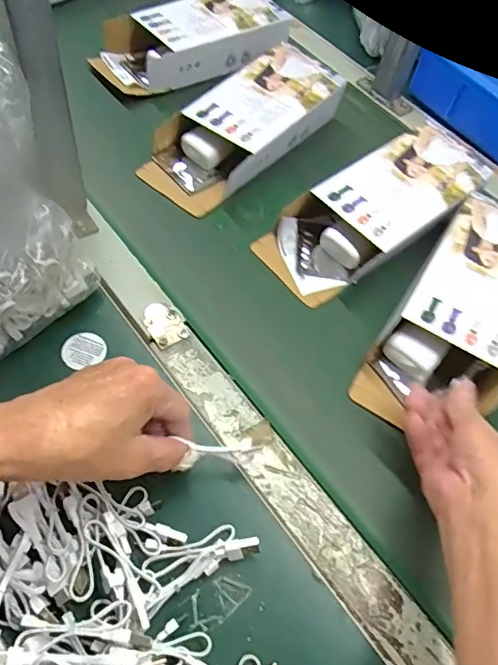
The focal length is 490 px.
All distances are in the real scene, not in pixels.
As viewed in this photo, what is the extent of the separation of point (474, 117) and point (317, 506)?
1.677ft

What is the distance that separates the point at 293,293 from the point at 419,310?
4.64 inches

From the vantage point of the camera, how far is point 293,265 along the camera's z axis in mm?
493

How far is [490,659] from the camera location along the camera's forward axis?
0.24 metres

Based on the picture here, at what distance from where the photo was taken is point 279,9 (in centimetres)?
65.7

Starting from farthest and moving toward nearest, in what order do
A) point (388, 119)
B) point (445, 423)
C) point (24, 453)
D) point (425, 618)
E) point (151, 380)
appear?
1. point (388, 119)
2. point (445, 423)
3. point (425, 618)
4. point (151, 380)
5. point (24, 453)

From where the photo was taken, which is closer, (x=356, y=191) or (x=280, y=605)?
(x=280, y=605)

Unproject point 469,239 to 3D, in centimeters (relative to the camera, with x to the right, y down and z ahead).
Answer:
(20.8, -8.8, 46.6)

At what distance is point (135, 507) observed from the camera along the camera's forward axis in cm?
34.1

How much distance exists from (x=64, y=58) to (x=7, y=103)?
0.50 metres

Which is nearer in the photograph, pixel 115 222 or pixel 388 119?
pixel 115 222

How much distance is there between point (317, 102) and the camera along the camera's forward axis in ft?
1.81

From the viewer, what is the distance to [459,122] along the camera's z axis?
62.3 cm

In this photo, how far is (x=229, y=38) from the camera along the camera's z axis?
610 mm

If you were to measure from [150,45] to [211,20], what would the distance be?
0.269ft

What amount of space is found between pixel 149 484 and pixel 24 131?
268 mm

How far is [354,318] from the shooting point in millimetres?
468

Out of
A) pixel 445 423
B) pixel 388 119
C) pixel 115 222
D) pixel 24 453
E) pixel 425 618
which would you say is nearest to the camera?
pixel 24 453

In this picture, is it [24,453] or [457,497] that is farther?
[457,497]

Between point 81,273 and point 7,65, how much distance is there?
0.15 m

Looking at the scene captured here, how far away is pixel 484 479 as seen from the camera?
11.90 inches

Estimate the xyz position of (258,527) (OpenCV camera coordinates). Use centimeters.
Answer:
(0.6, 14.0, 35.4)

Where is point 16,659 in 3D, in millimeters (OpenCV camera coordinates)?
(-123, 174, 262)
